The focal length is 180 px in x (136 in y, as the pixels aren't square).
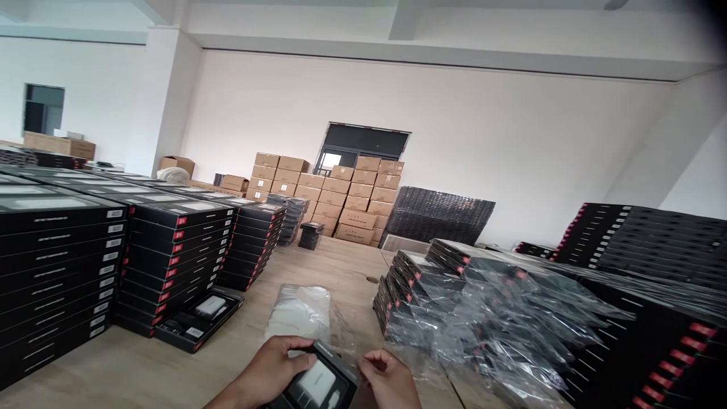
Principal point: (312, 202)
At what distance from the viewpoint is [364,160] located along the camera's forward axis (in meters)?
2.248

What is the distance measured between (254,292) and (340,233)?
1659 millimetres

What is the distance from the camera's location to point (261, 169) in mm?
2618

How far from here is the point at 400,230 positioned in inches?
92.38

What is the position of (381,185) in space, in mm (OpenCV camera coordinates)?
(890, -285, 2351)

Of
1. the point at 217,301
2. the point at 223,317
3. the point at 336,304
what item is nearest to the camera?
the point at 223,317

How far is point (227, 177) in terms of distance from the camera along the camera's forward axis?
319.8 centimetres

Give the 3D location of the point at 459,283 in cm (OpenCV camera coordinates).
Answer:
(32.5, 24.1, 40.2)

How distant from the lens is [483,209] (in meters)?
2.430

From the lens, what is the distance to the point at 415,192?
250.1cm

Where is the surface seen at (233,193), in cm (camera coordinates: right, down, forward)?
(-132.9, -18.8, 300.7)

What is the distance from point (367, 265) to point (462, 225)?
87.42 inches

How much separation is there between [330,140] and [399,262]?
2693 mm

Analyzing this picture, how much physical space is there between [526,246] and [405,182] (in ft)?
6.681

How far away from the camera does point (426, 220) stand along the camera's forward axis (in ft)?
7.971

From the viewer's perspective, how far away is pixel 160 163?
3.016 meters

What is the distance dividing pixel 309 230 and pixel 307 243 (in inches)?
3.61

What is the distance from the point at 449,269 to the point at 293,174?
2.295 metres

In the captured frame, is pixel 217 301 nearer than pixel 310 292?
Yes

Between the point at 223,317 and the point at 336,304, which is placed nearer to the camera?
the point at 223,317

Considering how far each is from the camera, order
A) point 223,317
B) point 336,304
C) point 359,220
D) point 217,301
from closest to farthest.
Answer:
point 223,317 → point 217,301 → point 336,304 → point 359,220

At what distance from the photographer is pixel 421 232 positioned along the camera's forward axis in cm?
241.4

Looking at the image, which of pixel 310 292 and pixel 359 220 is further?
pixel 359 220
